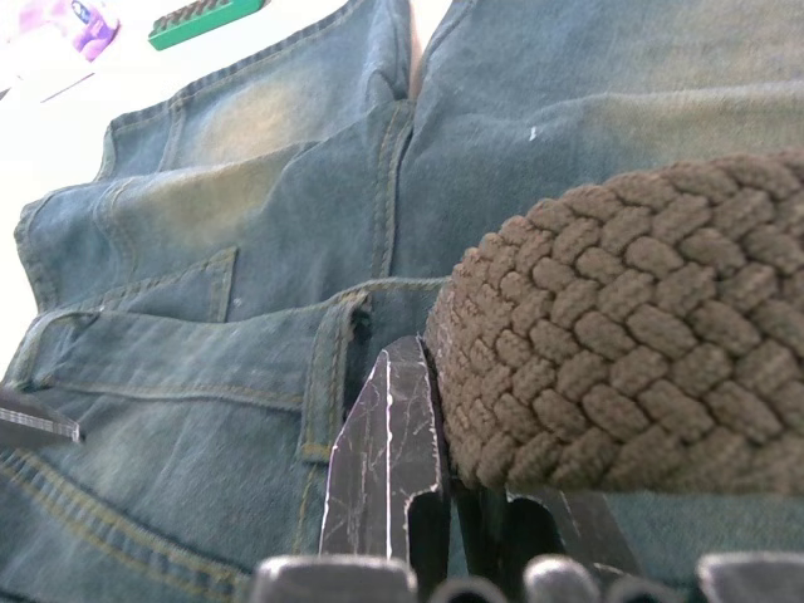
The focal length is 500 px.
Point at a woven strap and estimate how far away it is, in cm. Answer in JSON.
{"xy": [616, 338], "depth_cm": 5.4}
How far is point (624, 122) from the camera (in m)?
0.178
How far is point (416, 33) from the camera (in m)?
0.278
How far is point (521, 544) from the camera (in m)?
0.061
